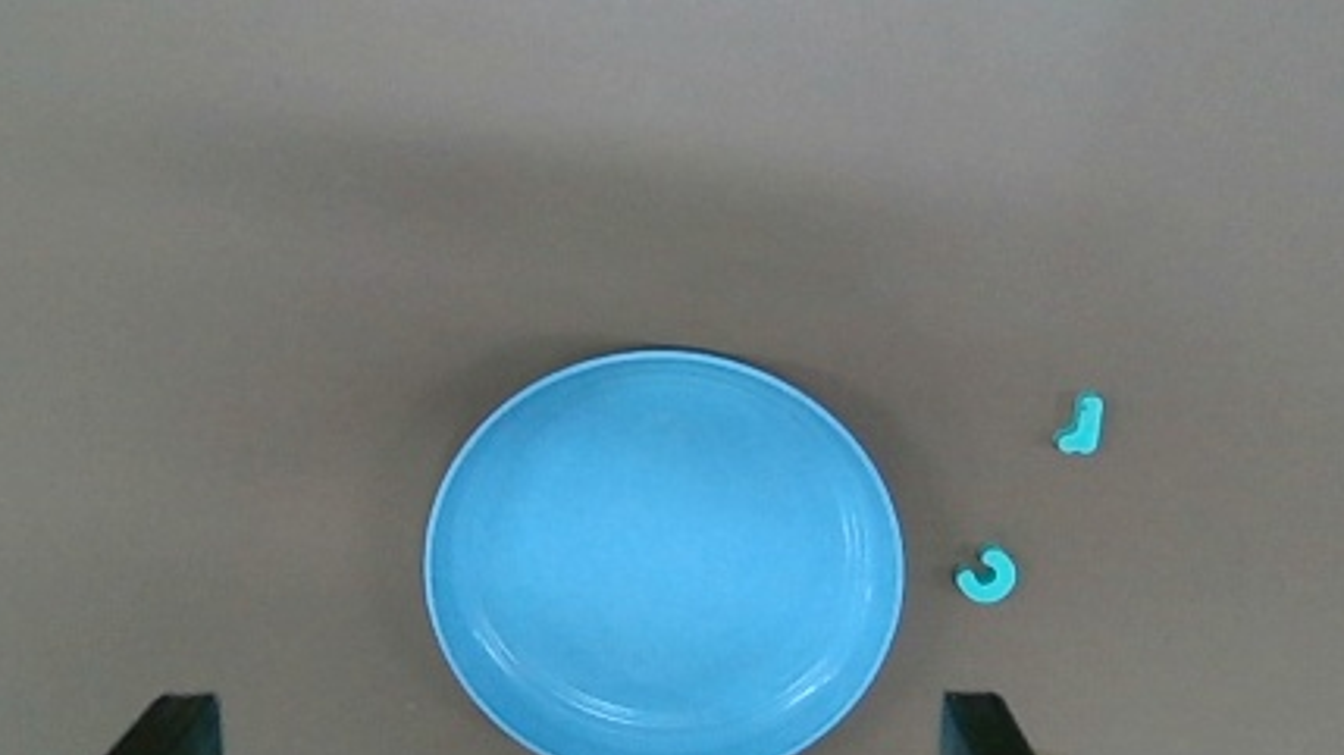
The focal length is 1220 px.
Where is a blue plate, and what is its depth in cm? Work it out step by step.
Location: (662, 559)
Opposite edges: (427, 570), (903, 570)
Span in pixels = 903 - 427 = 476 px
Physical span ≈ 19.7 cm
Distance from the camera = focal length * physical span / span in pixels = 1220 * 19.7 / 476 = 50.5 cm
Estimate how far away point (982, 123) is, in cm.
47.9
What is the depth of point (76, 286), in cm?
50.5
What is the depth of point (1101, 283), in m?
0.49
